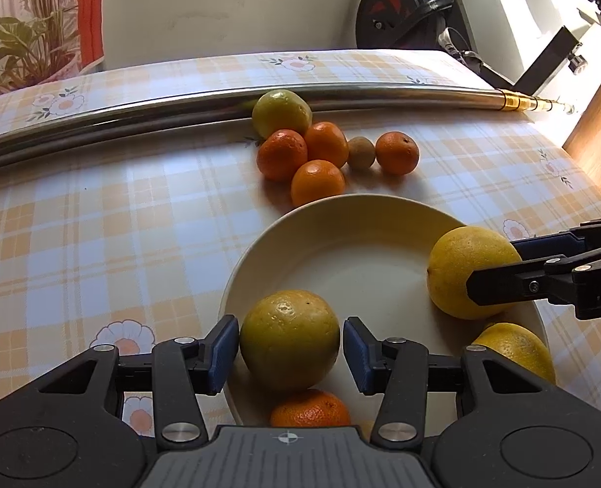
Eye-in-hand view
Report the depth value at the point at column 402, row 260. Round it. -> 9 inches
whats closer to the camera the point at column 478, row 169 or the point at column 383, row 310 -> The point at column 383, row 310
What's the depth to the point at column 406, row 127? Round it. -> 14 inches
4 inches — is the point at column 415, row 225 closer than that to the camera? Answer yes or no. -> No
